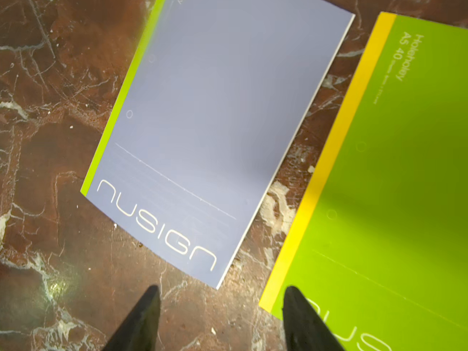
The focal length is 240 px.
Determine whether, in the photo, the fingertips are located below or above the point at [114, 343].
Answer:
Above.
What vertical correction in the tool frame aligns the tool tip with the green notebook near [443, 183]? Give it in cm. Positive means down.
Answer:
-0.5
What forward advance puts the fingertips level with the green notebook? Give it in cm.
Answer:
6.9
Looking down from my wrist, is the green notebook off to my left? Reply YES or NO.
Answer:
NO.
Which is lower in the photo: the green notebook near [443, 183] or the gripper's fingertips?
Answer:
The gripper's fingertips.
